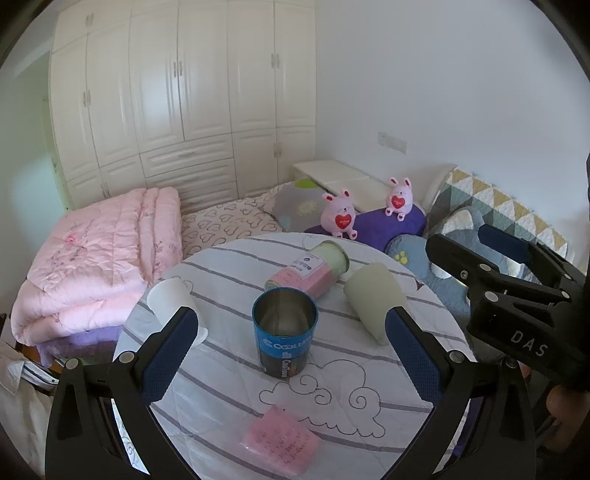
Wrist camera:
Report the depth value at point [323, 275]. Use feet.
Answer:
~1.1 ft.
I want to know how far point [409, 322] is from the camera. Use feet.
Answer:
~0.3 ft.
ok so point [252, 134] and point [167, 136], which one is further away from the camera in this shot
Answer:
Point [252, 134].
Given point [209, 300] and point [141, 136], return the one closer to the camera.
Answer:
Point [209, 300].
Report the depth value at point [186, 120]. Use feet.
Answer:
~4.8 ft.
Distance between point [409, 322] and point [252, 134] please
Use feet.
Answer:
~6.4 ft.
